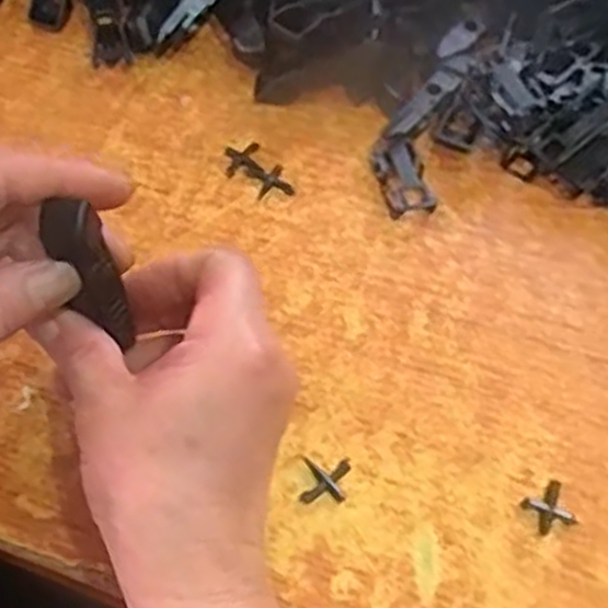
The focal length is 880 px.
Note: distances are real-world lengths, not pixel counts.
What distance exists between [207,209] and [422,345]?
113mm

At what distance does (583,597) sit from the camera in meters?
0.336

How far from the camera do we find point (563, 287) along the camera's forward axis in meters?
0.406

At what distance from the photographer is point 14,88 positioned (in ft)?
1.413

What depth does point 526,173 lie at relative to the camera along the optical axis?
435 mm

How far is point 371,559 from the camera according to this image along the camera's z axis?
33.3 centimetres

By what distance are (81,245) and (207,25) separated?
0.212 m

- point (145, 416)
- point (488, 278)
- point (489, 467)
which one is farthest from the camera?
point (488, 278)

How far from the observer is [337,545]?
333 millimetres

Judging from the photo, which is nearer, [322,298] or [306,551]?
[306,551]

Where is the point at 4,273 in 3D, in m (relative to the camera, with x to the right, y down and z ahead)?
(-0.102, -0.011, 0.289)

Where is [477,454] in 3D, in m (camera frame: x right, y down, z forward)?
(0.066, 0.059, 0.359)

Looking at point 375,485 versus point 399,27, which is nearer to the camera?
point 375,485

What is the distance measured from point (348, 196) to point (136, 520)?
0.202 meters

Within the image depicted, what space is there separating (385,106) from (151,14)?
12.1 centimetres

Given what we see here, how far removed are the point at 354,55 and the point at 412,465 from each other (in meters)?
0.194

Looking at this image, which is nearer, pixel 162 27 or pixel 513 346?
pixel 513 346

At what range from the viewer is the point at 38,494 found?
32.6cm

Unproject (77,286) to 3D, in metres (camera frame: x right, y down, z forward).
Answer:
(-0.080, -0.006, 0.303)

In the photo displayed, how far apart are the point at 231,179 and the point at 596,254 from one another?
164 millimetres

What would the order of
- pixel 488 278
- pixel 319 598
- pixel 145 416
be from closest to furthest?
pixel 145 416 < pixel 319 598 < pixel 488 278

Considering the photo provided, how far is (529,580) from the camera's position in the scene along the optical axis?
1.106 ft

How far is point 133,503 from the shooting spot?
0.269m
